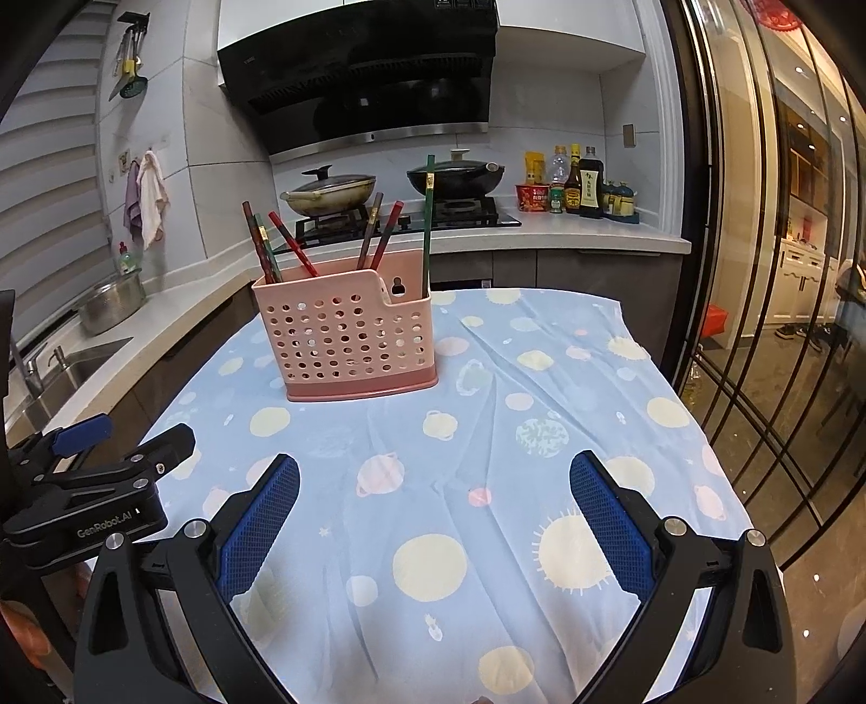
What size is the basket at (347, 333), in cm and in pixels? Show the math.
Actual size ≈ 16.0 cm
Opposite edges: (335, 259), (357, 398)
Size in pixels = √((357 - 335)² + (398 - 259)²) = 141 px
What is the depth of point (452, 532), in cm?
22.8
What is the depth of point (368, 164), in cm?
117.0
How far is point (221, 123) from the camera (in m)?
0.730
